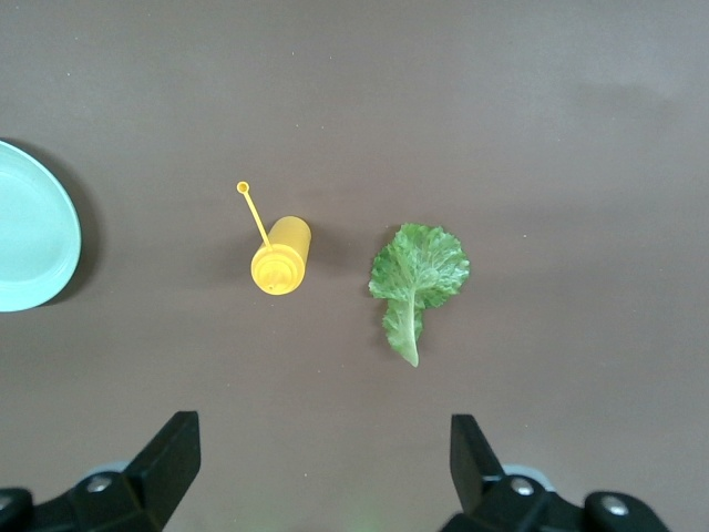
If I'm looking through this camera, how far away is the surface at <187, 70>?
Answer: 455 mm
Tell me the distance from the viewpoint to the surface at <408, 359>.
Answer: 523 mm
Give me the range from the camera to the surface at <88, 232>.
Answer: 498 mm
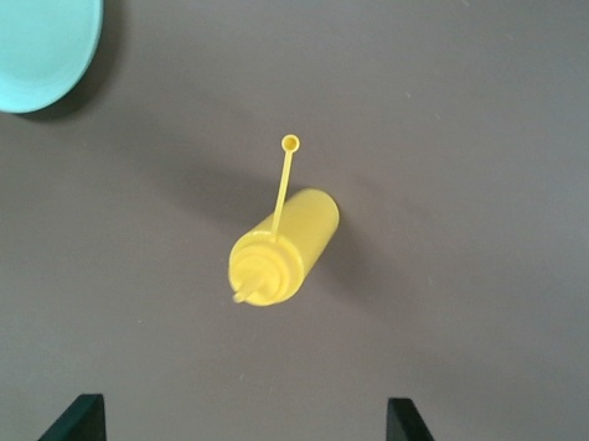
If I'm looking through this camera, how far away is the surface at <195, 292>?
Answer: 467 mm
Tell me the distance from the viewpoint to the surface at <305, 401>.
Answer: 466 mm
Give me the range from the camera to the surface at <189, 47>.
Answer: 408 mm
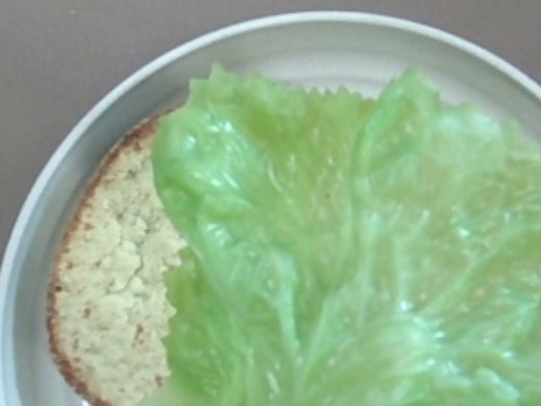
If I'm looking through this camera, how far away is the surface at <46, 135>?
Answer: 267 mm
Tell me the distance from the viewpoint to the surface at <185, 281>.
Answer: 161 mm
Give me the range from the camera to the surface at <158, 289>.
Answer: 225 mm
